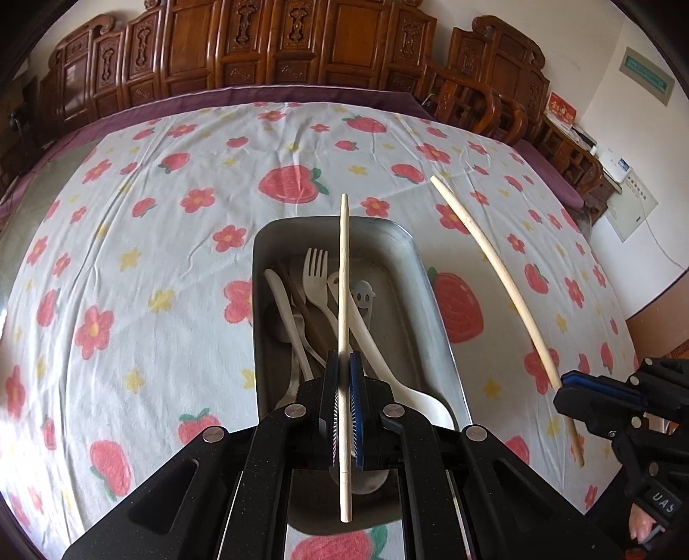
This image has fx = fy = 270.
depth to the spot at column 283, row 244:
204 millimetres
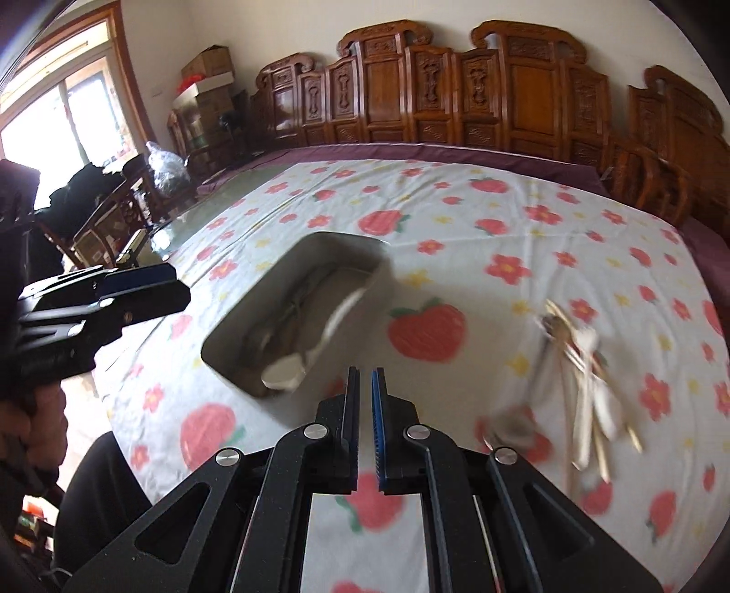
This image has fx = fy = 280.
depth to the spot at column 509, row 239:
350 millimetres
